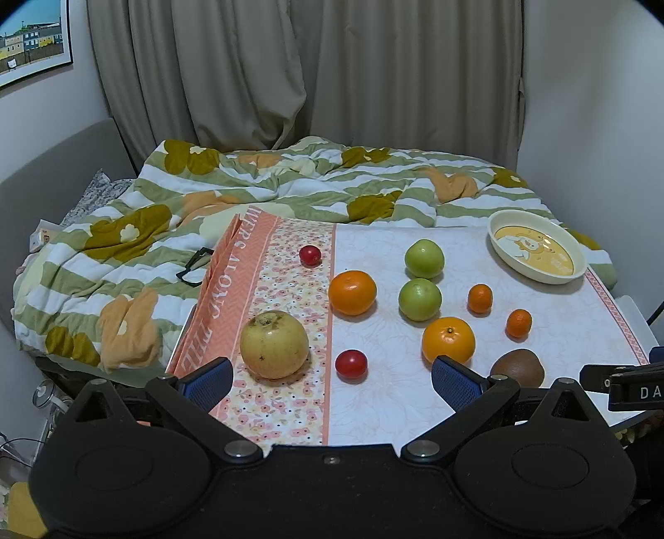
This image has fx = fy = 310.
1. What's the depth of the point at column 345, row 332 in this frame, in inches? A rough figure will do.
~14in
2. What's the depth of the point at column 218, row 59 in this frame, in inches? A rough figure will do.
~41in
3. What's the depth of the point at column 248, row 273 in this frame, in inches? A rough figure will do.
~18in
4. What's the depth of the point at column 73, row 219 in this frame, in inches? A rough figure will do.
~34in
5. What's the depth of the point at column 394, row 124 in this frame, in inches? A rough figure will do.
~55in
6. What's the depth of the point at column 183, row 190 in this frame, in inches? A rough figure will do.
~39in
